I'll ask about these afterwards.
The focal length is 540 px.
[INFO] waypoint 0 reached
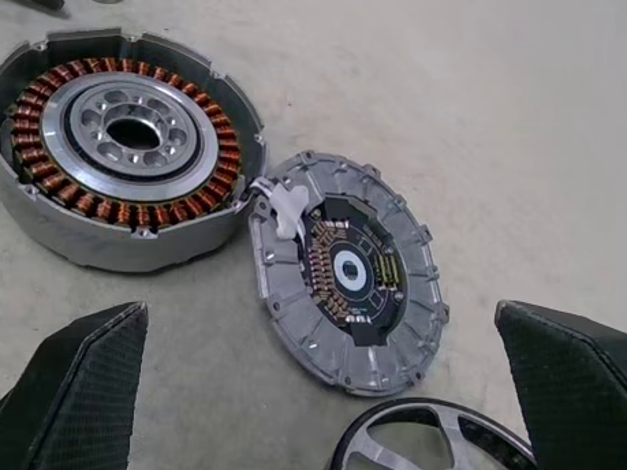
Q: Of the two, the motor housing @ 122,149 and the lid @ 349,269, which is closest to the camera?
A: That would be the motor housing.
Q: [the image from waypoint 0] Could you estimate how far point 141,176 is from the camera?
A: It's 16.4 centimetres away.
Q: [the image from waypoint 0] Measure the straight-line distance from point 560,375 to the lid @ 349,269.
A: I'd say 11.2 centimetres.
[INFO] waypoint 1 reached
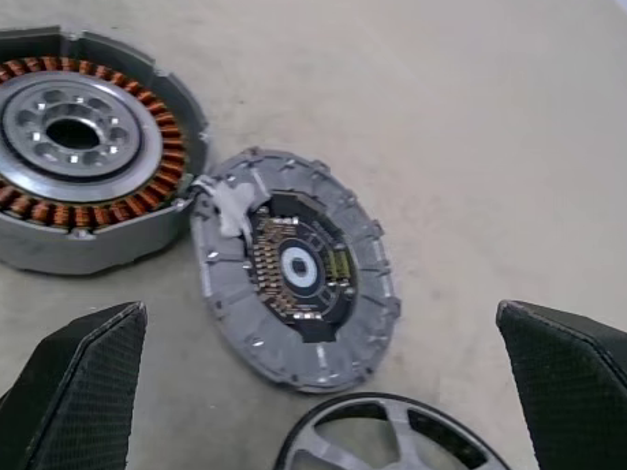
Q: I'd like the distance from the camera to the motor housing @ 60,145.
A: The motor housing @ 60,145 sits about 16.8 centimetres away.
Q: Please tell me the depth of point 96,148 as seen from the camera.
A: Its depth is about 16.6 centimetres.
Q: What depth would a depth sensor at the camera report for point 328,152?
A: Roughly 24.8 centimetres.
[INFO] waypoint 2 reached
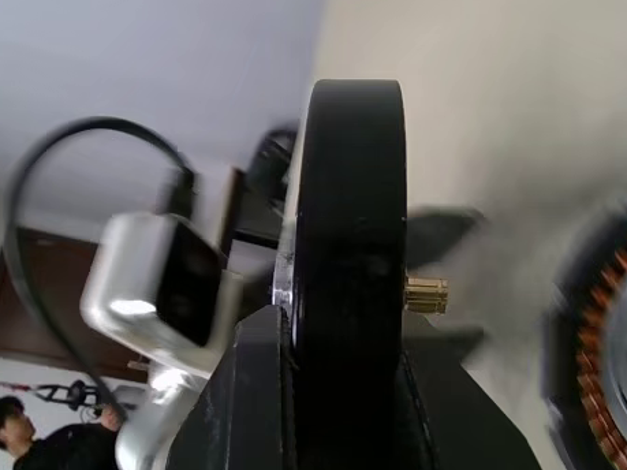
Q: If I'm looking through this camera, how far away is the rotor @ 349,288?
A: 7.3 centimetres.
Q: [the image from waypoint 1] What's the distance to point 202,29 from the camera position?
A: The depth is 26.0 centimetres.
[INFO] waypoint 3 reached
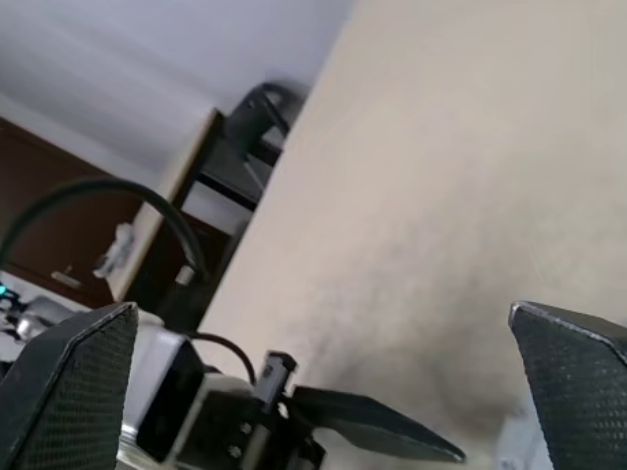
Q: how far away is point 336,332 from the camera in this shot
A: It's 36.6 centimetres away.
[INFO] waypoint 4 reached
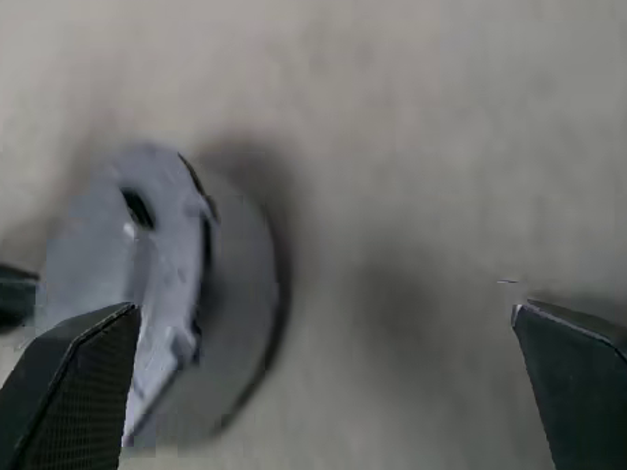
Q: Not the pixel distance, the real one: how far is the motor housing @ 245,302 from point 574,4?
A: Roughly 9.6 centimetres in a straight line.
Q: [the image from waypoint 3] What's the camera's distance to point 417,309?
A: Roughly 29.8 centimetres.
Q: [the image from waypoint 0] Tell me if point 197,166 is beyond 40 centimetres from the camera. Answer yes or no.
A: no
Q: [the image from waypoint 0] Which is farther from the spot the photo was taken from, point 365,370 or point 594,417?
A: Point 365,370 is more distant.
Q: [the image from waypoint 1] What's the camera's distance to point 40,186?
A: I'd say 15.0 centimetres.
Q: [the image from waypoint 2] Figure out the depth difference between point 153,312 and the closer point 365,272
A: Looks like 10.2 centimetres.
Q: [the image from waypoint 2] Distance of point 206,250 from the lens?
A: Looks like 20.5 centimetres.
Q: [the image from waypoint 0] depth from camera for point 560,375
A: Estimated at 8.4 centimetres.
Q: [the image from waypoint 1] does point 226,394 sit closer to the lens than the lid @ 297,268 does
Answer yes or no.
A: yes
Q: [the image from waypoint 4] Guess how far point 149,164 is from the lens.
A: Roughly 14.5 centimetres.
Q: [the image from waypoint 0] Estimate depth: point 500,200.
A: Roughly 27.7 centimetres from the viewpoint.
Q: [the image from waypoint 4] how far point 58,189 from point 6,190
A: roughly 7.3 centimetres
